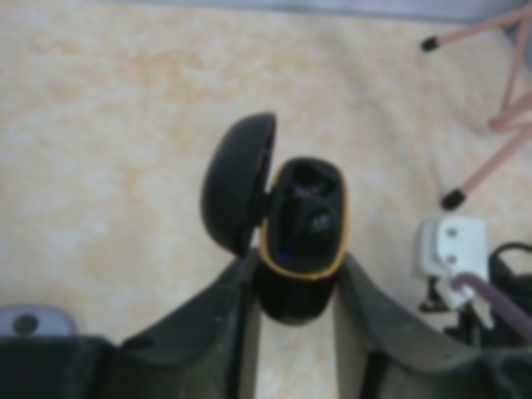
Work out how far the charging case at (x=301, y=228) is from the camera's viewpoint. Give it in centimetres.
about 11.4 cm
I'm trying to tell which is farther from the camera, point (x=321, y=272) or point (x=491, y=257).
point (x=491, y=257)
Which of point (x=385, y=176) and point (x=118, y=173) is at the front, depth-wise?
point (x=118, y=173)
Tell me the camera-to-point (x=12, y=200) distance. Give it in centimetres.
about 35.6 cm
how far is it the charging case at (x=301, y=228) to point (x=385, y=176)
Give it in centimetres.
about 42.5 cm
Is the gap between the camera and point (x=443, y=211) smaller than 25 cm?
no
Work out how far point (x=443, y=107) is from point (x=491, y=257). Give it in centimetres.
about 35.2 cm
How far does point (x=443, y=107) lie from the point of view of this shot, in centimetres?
about 62.3 cm
